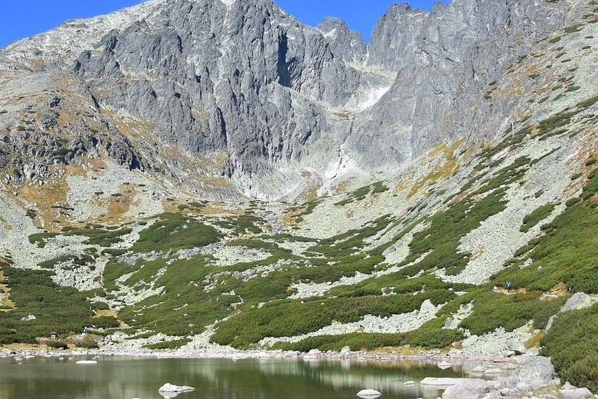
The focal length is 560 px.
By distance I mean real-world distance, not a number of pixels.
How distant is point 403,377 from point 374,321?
23.2 m

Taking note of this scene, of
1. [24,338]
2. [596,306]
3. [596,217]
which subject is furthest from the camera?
[24,338]

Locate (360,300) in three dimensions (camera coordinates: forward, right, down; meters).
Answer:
(65.91, 7.08, 11.97)

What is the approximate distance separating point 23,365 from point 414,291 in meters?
42.5

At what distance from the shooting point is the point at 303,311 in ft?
220

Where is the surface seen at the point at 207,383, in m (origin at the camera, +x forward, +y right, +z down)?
(36.89, -6.28, 12.55)

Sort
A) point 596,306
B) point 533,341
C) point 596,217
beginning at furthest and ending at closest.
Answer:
point 596,217 → point 533,341 → point 596,306

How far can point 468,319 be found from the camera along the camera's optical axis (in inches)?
2016

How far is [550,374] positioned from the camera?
28.7m

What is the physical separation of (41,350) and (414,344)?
44286 mm

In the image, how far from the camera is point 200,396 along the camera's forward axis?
31143 mm

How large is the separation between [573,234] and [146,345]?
50242 mm

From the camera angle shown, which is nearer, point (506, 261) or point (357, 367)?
point (357, 367)

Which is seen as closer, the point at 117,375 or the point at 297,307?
the point at 117,375

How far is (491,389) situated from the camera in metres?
28.8

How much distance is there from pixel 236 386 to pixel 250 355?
23.5 metres

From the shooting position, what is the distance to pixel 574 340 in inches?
1197

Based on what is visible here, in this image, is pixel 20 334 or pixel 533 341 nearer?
pixel 533 341

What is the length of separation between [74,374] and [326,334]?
27.8 metres

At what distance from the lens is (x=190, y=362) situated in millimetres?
52638

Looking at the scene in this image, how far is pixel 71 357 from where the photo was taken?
5901 centimetres

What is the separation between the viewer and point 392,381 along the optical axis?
116 feet

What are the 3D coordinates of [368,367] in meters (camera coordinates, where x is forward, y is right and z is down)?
(44.21, 5.46, 13.39)
